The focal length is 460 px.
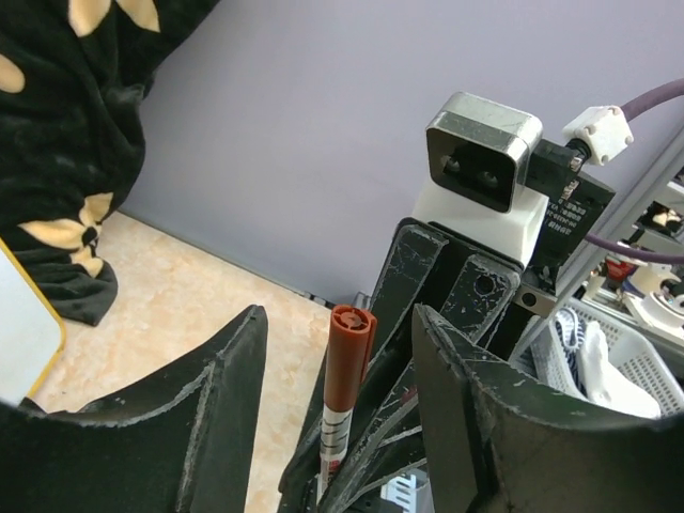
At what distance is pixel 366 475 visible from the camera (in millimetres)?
200

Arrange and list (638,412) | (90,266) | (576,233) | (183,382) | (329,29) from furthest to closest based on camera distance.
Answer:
(638,412)
(329,29)
(90,266)
(576,233)
(183,382)

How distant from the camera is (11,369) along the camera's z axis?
427mm

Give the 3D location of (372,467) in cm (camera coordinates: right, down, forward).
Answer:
(1.3, 9.2, 20.2)

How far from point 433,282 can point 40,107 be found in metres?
0.544

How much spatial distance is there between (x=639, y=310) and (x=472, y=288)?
1.332 m

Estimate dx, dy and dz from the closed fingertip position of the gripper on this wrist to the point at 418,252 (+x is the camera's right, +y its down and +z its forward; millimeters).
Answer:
(35, -21, 56)

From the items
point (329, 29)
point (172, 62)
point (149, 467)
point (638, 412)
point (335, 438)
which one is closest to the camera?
point (149, 467)

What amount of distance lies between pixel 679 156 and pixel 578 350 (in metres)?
0.363

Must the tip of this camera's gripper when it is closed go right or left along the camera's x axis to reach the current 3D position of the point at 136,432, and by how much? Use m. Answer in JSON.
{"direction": "left", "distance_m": 0.023}

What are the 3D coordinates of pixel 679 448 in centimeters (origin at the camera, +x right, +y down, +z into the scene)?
(2.7, 1.5, 3.7)

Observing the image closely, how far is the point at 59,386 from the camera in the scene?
494 mm

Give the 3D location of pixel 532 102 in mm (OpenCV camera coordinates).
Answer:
(277, -224, 668)

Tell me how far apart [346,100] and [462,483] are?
2.239ft

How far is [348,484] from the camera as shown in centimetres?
18.7

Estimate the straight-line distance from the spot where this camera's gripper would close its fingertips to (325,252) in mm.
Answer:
694

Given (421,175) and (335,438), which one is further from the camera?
(421,175)

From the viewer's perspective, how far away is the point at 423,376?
0.125 meters

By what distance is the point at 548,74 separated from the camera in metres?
0.647

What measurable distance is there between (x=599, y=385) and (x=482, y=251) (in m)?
0.729

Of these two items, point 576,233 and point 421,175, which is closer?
point 576,233

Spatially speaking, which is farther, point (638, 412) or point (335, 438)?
point (638, 412)

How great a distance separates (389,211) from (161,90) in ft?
1.378

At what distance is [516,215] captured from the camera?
20.4 cm

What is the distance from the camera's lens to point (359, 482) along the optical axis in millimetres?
198

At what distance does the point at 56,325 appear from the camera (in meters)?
0.494

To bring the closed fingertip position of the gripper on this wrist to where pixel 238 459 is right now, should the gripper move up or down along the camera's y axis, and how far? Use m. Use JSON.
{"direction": "down", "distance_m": 0.028}
